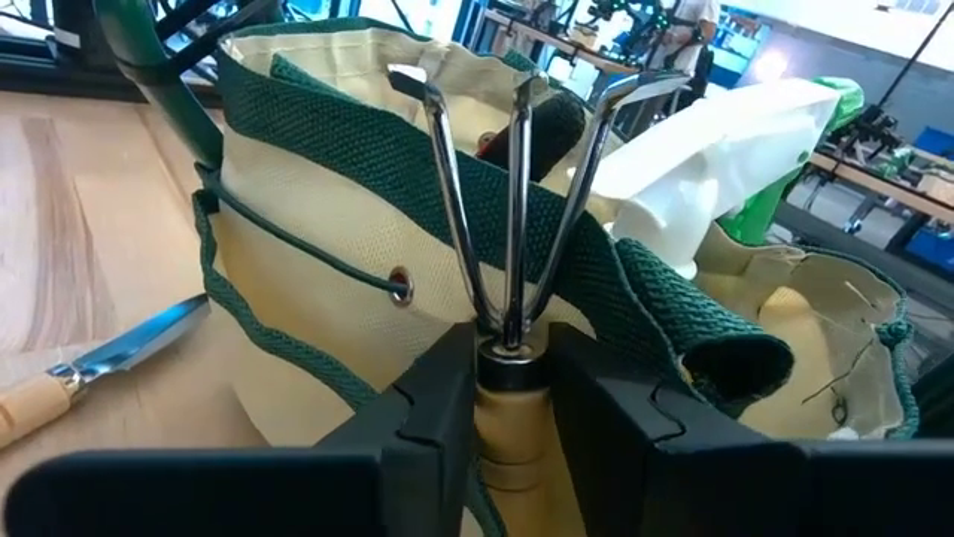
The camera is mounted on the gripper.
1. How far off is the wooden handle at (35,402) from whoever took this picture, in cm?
15.9
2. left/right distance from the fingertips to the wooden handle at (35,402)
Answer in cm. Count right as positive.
-15.8
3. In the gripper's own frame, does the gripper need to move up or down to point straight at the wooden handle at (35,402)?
down
